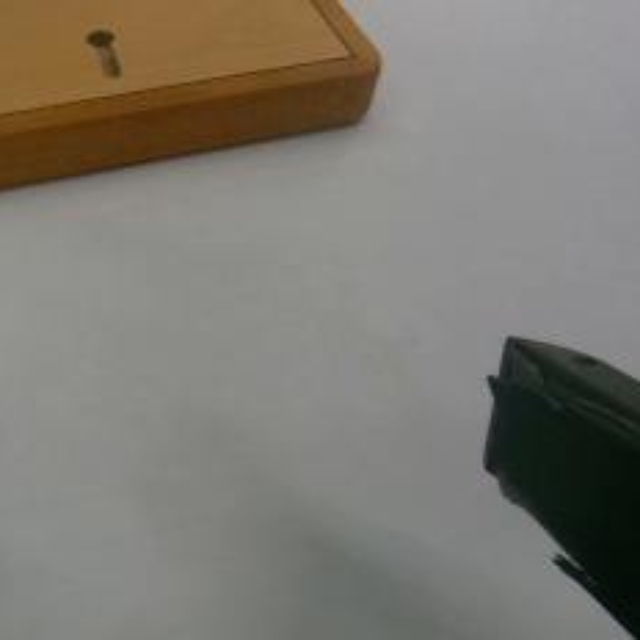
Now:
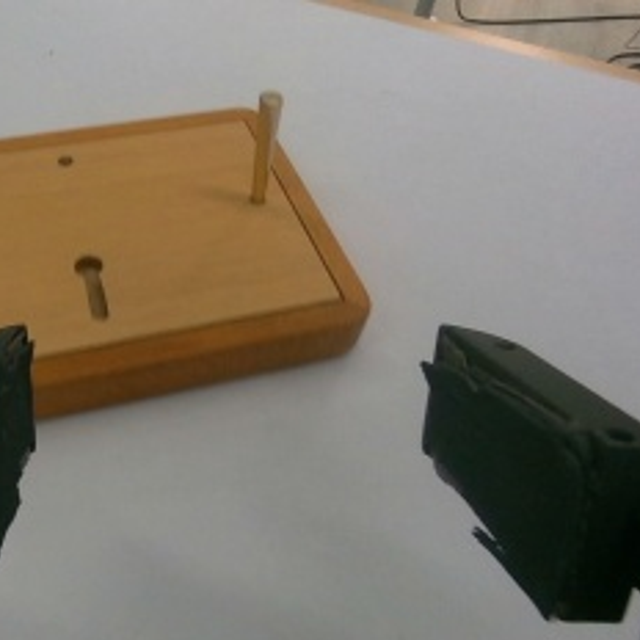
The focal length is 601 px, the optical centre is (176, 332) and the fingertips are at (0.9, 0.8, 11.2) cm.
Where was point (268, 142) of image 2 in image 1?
out of view
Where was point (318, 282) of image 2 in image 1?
[328, 45]
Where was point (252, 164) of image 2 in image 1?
out of view
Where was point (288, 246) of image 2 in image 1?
[297, 19]
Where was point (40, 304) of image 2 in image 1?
[53, 68]
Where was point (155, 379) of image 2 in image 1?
[169, 133]
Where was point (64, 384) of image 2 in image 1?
[80, 129]
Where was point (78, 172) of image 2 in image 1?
out of view
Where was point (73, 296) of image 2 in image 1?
[85, 60]
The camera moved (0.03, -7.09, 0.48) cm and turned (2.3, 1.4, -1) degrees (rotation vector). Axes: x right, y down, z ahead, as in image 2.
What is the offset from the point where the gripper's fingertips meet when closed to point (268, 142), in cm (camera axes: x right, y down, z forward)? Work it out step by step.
Same point in image 1: out of view, so can't triangulate
Depth by eye ≈ 21.6 cm
Right of the camera = (x - centre x) × depth / focal length = (268 - 176) × 21.6 / 601 = 3.3 cm
Down from the camera = (y - centre y) × depth / focal length = (142 - 332) × 21.6 / 601 = -6.8 cm
Offset = (right, down, depth) - fingertips = (3.3, -6.8, 21.6) - (0.9, 0.8, 11.2) = (2.4, -7.6, 10.4) cm
Between the fingers? no
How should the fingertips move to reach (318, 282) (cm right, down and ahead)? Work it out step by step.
Same point in image 1: (328, 45)
Lens distortion: small
Corrected for the turn = (328, 45) rotated by (-2.3, -1.4, 1) degrees = (315, 78)
Disparity in y = 78 - 282 = -204 px
Pixels from centre = 78 - 332 = -254 px
Depth = (focal length × move down - pixels from centre × move ahead) / disparity = (601 × (-7.09) - (-254) × 0.48) / (-204) = (-4261.09 - (-121.92)) / (-204) = -4139.17 / (-204) = 20.3 cm
Right of the camera = (x - centre x) × depth / focal length = (318 - 176) × 20.3 / 601 = 4.8 cm
Down from the camera = (y - centre y) × depth / focal length = (282 - 332) × 20.3 / 601 = -1.7 cm
Offset = (right, down, depth) - fingertips = (4.8, -1.7, 20.3) - (0.9, 0.8, 11.2) = (3.9, -2.5, 9.1) cm
Between the fingers? no
